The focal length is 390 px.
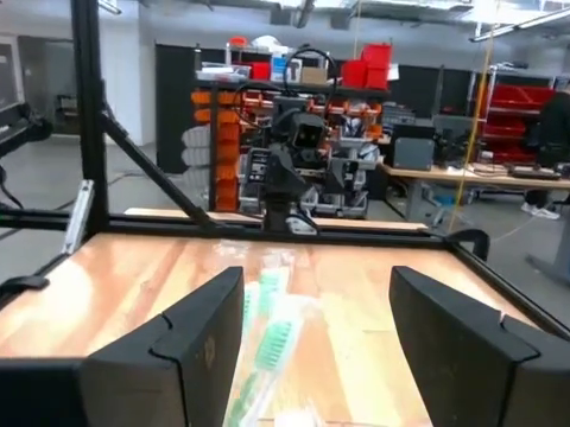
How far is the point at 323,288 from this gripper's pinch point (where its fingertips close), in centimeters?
50.3

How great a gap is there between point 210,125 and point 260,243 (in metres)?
2.06

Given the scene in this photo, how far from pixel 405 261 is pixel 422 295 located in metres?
0.68

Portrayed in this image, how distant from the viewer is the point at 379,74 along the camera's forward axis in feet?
7.24

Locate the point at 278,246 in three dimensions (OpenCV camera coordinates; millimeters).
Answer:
(-13, 65, 758)

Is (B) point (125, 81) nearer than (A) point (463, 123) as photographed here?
No

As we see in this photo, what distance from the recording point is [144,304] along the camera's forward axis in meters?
0.52

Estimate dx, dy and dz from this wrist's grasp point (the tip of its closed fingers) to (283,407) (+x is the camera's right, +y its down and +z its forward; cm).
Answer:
(-1.1, 16.5, 25.0)

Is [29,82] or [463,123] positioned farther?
[29,82]

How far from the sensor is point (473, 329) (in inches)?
2.68

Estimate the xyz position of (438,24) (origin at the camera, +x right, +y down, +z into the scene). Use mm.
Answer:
(1880, -2313, 4687)

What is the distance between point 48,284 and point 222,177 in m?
2.25

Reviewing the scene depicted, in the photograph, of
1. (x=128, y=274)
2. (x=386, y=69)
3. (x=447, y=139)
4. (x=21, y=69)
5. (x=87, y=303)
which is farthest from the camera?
(x=21, y=69)

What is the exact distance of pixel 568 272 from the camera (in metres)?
2.75

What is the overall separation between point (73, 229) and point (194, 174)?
86.08 inches

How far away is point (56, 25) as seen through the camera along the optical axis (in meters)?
4.55

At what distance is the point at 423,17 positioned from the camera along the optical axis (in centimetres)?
463.5

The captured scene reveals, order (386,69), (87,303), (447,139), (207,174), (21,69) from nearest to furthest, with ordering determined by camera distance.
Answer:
(87,303) < (386,69) < (447,139) < (207,174) < (21,69)

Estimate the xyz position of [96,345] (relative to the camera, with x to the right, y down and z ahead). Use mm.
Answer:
(-211, 149, 424)

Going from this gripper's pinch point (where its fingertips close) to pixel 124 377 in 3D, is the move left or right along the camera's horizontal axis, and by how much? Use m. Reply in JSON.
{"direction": "left", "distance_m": 0.027}

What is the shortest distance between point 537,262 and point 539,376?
3.51 m

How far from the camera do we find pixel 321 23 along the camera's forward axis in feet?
15.60

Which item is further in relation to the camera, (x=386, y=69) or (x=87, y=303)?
(x=386, y=69)

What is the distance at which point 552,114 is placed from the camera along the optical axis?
11.361 ft

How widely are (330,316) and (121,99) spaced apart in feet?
16.20

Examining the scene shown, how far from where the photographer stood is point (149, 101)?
476.4 cm

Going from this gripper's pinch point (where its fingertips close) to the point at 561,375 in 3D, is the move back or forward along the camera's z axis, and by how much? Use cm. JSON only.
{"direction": "back", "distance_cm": 5.9}
